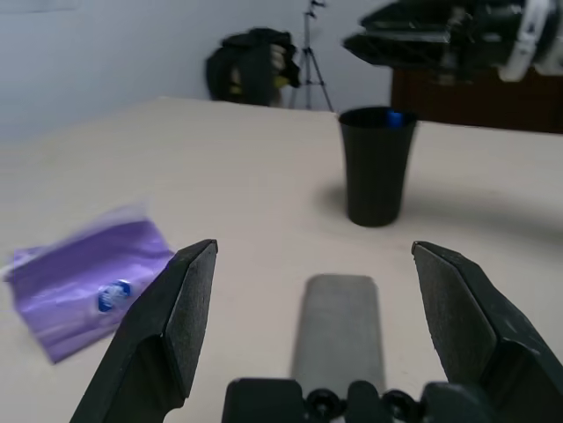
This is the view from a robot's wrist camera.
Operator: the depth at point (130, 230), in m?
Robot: 0.291 meters
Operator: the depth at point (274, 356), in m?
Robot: 0.249 meters
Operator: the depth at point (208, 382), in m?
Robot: 0.236 meters
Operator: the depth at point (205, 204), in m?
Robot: 0.458 meters
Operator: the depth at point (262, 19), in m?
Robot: 2.018 meters
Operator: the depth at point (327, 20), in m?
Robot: 2.254 meters
